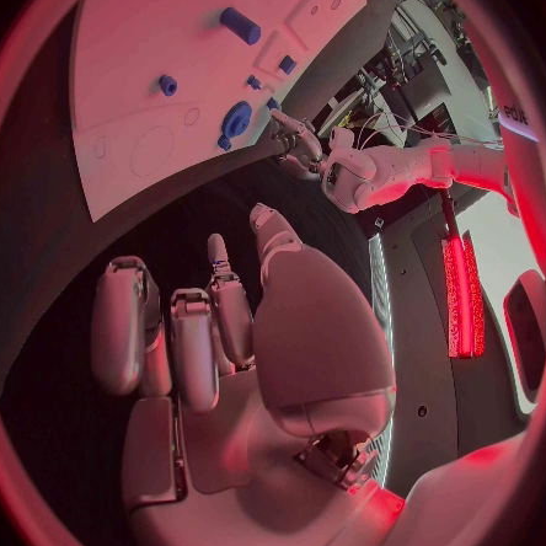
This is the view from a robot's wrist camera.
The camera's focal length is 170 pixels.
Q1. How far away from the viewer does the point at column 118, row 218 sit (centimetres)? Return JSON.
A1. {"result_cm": 17.3}

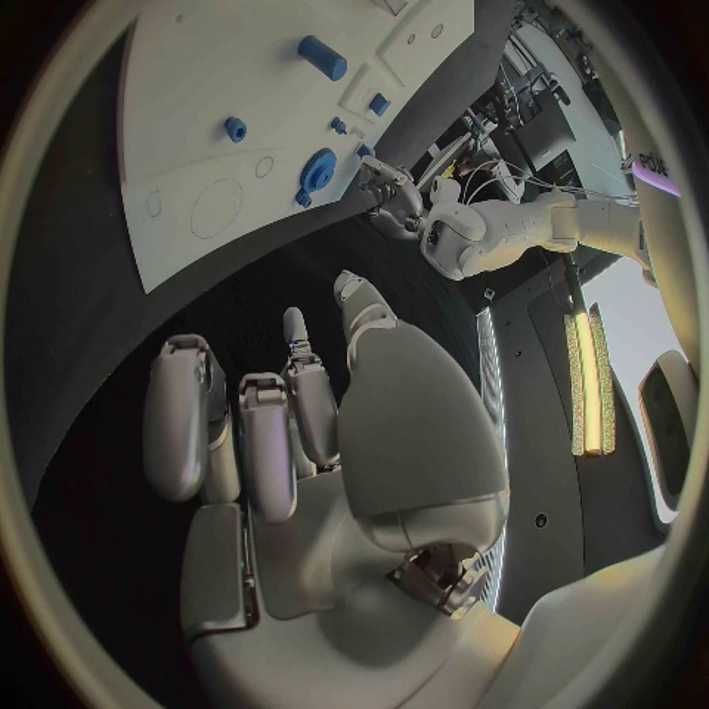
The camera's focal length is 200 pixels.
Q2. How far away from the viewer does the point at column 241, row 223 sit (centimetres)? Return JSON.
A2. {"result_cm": 20.9}

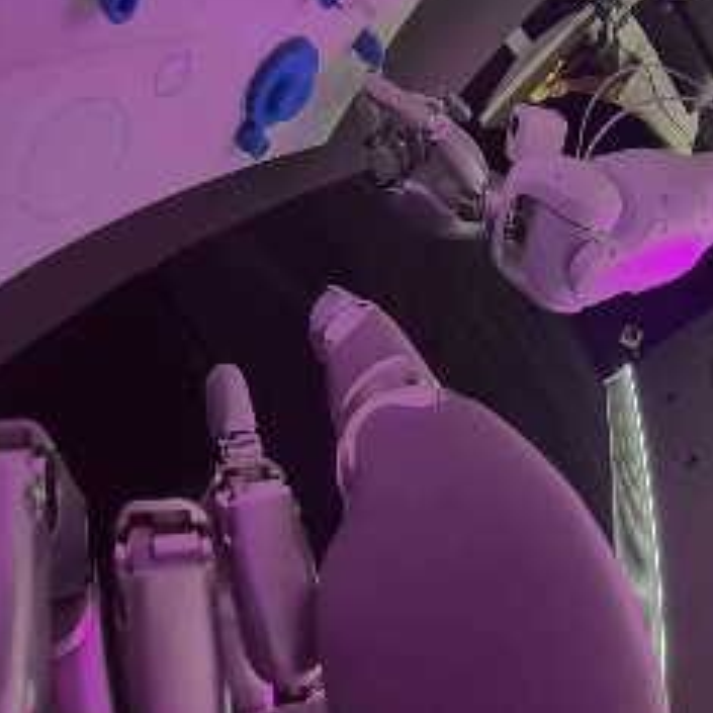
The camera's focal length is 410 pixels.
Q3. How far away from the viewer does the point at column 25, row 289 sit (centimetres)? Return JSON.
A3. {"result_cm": 20.6}

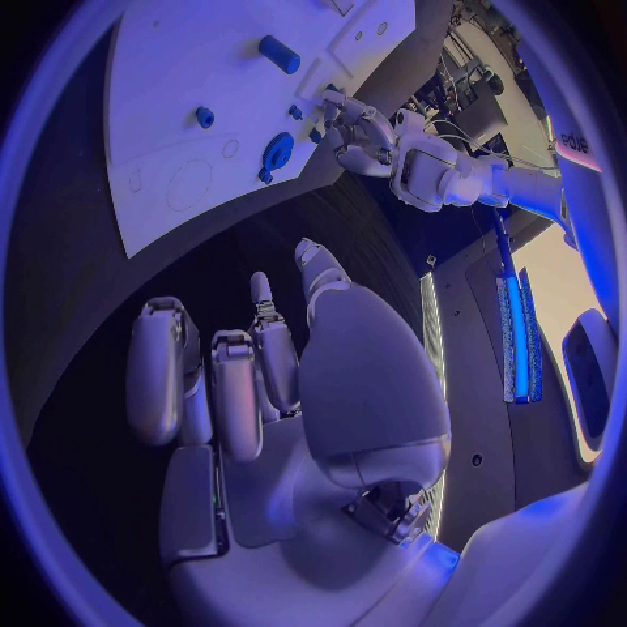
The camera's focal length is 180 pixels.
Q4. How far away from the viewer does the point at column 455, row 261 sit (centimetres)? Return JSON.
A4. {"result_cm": 200.1}

